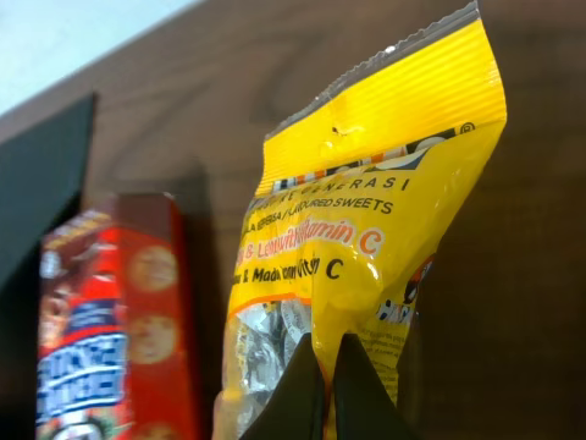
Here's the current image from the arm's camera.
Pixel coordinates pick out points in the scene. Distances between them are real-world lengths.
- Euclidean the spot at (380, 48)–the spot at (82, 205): 9 in
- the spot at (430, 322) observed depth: 5 in
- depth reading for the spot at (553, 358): 4 in
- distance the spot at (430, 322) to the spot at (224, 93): 6 in
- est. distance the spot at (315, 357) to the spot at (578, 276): 3 in
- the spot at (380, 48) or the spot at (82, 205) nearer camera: the spot at (380, 48)
